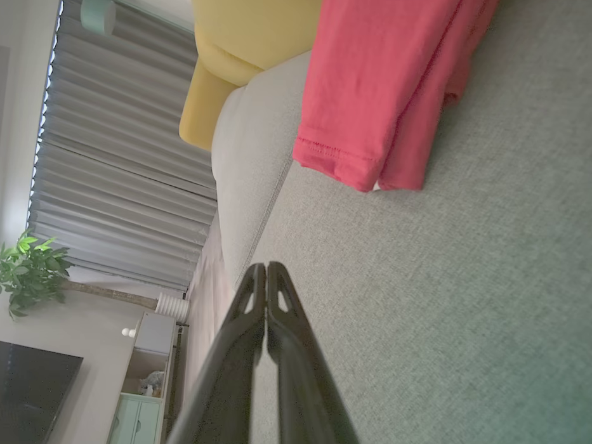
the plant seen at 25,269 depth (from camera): 253 centimetres.
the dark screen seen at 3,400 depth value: 185 centimetres.
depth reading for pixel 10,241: 328 centimetres.
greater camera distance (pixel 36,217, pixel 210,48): Pixel 36,217.
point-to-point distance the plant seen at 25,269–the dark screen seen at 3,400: 114 centimetres.
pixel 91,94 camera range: 306 centimetres.
